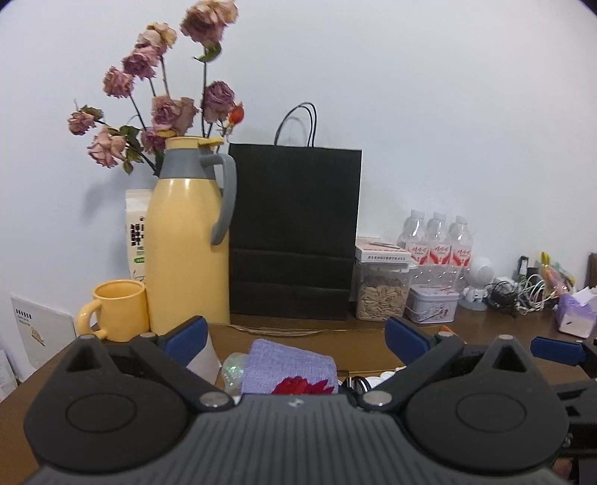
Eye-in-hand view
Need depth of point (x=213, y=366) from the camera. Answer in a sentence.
The depth is 31.6 cm.
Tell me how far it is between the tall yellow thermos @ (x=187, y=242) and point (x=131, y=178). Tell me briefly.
roughly 38.5 cm
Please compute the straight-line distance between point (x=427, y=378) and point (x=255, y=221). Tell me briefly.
Estimated: 46.8 cm.
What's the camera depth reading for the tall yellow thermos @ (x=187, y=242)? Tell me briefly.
Close to 36.5 cm.
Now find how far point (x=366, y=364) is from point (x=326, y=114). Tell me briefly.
approx 51.1 cm
